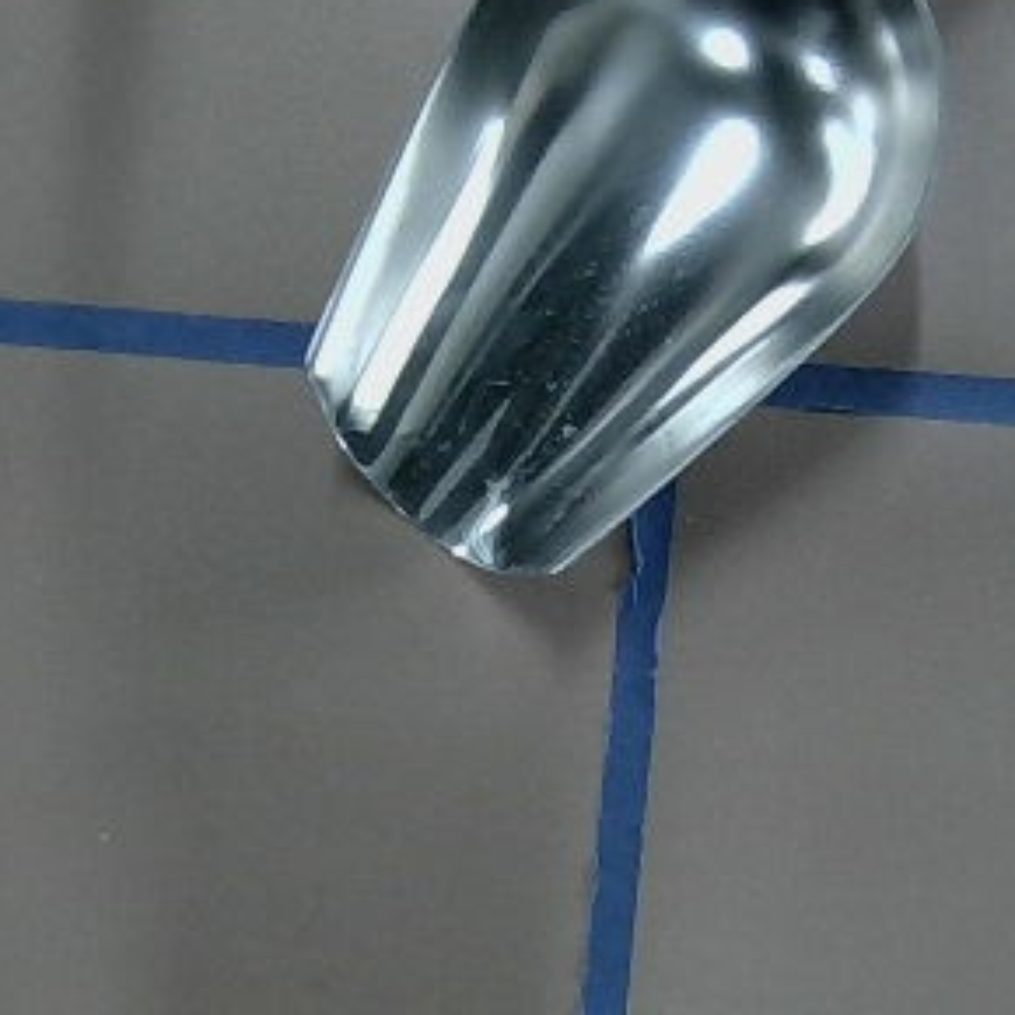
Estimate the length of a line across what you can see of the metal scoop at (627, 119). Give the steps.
Actual size ≈ 9.6 cm
Edge pixels: (460, 36), (899, 255)
Size in the image = √((899 - 460)² + (255 - 36)²) = 491 px
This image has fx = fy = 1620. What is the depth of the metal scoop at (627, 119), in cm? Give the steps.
Distance = focal length × actual size / size in the image = 1620 × 9.6 / 491 = 31.7 cm
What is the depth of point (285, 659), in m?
0.353
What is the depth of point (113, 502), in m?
0.356
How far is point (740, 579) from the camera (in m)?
0.347
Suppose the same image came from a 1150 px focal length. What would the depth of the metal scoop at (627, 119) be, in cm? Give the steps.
Distance = focal length × actual size / size in the image = 1150 × 9.6 / 491 = 22.5 cm
